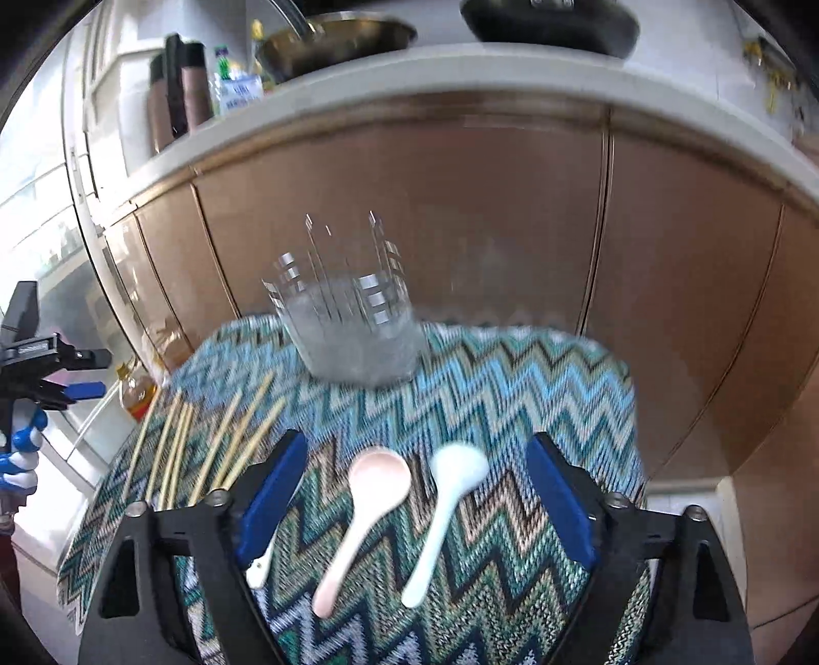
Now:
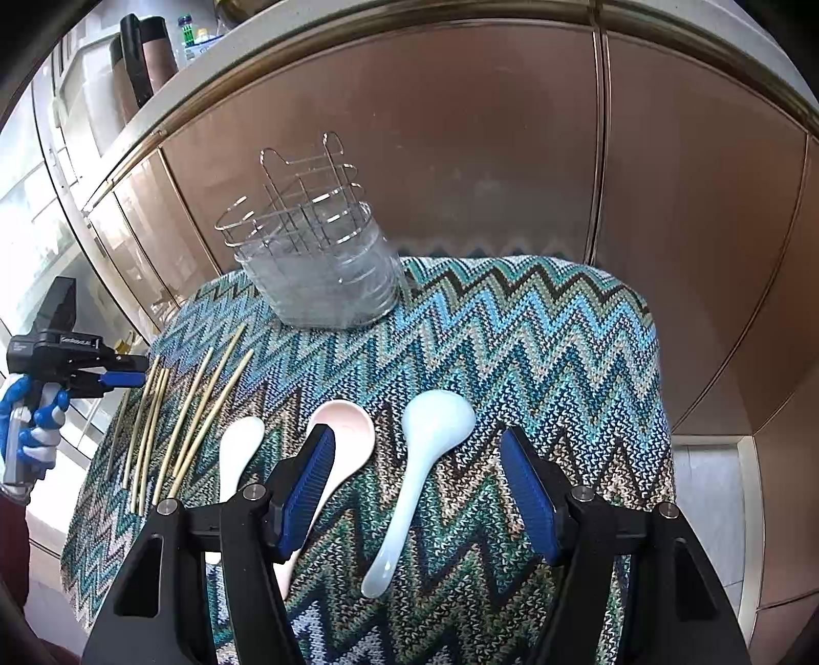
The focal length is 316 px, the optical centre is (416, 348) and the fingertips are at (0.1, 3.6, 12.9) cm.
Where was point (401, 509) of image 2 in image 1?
[433, 536]
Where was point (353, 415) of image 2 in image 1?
[390, 461]
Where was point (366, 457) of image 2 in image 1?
[402, 496]
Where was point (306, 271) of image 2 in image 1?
[342, 333]
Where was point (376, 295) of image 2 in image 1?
[403, 360]
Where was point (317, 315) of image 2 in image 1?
[347, 372]
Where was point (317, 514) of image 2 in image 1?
[358, 542]
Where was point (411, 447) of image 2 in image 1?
[439, 488]
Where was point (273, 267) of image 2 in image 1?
[316, 328]
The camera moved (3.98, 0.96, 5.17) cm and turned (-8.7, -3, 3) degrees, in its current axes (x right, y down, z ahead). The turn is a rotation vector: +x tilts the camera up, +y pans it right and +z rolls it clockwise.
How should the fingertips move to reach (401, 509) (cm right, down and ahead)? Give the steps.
Match in image 1: (433, 536)
Lens distortion: too large to triangulate
Estimated depth: about 17.5 cm
Right of the camera: about -0.9 cm
Down from the camera: about 9.8 cm
From the fingertips = (right, down, depth) - fingertips = (-0.9, 9.8, 17.5) - (0.1, 3.6, 12.9) = (-1.0, 6.2, 4.6) cm
Would the fingertips close on that exact spot? no
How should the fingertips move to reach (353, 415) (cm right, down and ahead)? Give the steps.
Match in image 1: (390, 461)
Lens distortion: small
Corrected for the turn = (390, 461) rotated by (8.7, 3, -3) degrees = (412, 410)
Shift in x = 412 - 353 = 59 px
Pixels from centre = 412 - 416 = -4 px
Depth = (focal length * move right - pixels from centre * move ahead) / shift = (316 * 3.98 - (-4) * 5.17) / 59 = (1257.68 - (-20.68)) / 59 = 1278.36 / 59 = 21.7 cm
Right of the camera: about -4.5 cm
Down from the camera: about 4.8 cm
From the fingertips = (right, down, depth) - fingertips = (-4.5, 4.8, 21.7) - (0.1, 3.6, 12.9) = (-4.6, 1.2, 8.8) cm
Would the fingertips close on that exact spot? no
